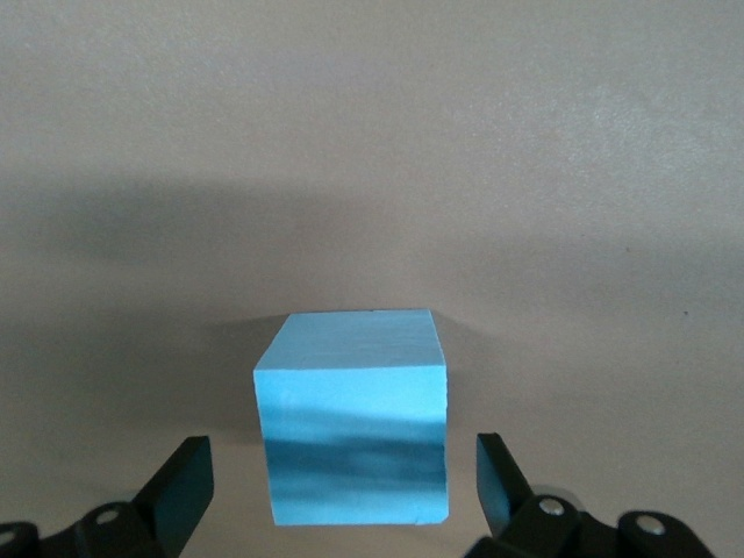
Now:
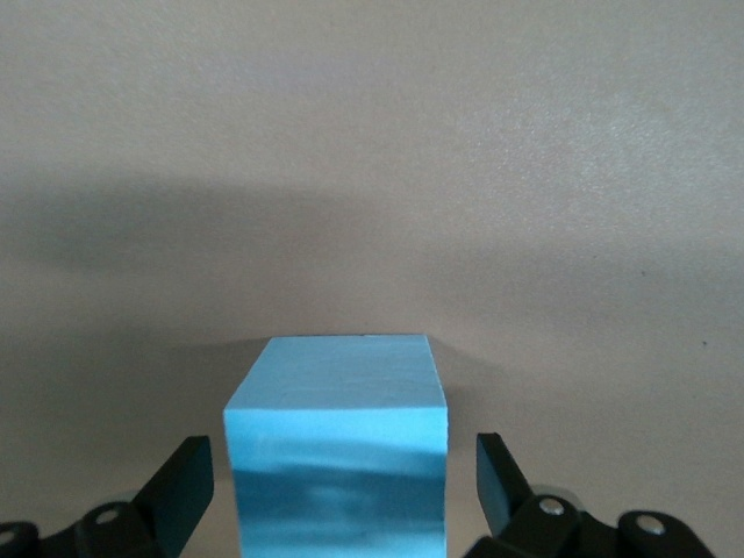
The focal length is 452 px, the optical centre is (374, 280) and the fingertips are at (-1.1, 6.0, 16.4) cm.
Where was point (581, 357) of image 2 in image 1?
[572, 327]
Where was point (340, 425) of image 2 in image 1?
[353, 383]
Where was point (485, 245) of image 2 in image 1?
[482, 227]
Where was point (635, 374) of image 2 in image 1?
[622, 343]
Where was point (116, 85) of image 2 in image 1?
[147, 89]
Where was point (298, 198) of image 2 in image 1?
[311, 187]
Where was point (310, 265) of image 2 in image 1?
[324, 248]
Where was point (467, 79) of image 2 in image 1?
[463, 76]
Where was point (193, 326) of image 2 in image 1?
[219, 304]
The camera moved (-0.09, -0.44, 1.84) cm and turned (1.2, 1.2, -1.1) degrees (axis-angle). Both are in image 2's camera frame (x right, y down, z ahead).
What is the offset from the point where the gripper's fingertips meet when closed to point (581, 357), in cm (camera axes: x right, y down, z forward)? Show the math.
In image 1: (572, 327)
Lens distortion: small
Without the rotation = (572, 327) rotated by (-1.2, -1.2, 1.1) degrees = (560, 340)
Disparity in x = 560 - 581 = -21 px
Pixels from centre = 560 - 374 = 186 px
Depth = (focal length · move right - pixels from centre · move ahead) / disparity = (452 · (-0.09) - 186 · 1.84) / (-21) = (-40.68 - 342.24) / (-21) = -382.92 / (-21) = 18.2 cm
Right of the camera = (x - centre x) · depth / focal length = (581 - 374) · 18.2 / 452 = 8.3 cm
Down from the camera = (y - centre y) · depth / focal length = (357 - 280) · 18.2 / 452 = 3.1 cm
Offset = (right, down, depth) - fingertips = (8.3, 3.1, 18.2) - (-1.1, 6.0, 16.4) = (9.4, -2.9, 1.8) cm
Between the fingers? no
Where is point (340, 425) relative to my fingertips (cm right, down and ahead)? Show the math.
In image 1: (353, 383)
Lens distortion: small
Without the rotation = (353, 383) rotated by (-1.2, -1.2, 1.1) degrees = (341, 393)
Disparity in y = 393 - 425 = -32 px
Pixels from centre = 393 - 280 = 113 px
Depth = (focal length · move down - pixels from centre · move ahead) / disparity = (452 · (-0.44) - 113 · 1.84) / (-32) = (-198.88 - 207.92) / (-32) = -406.8 / (-32) = 12.7 cm
Right of the camera = (x - centre x) · depth / focal length = (340 - 374) · 12.7 / 452 = -1.0 cm
Down from the camera = (y - centre y) · depth / focal length = (425 - 280) · 12.7 / 452 = 4.1 cm
Offset = (right, down, depth) - fingertips = (-1.0, 4.1, 12.7) - (-1.1, 6.0, 16.4) = (0.1, -1.9, -3.7) cm
Between the fingers? no
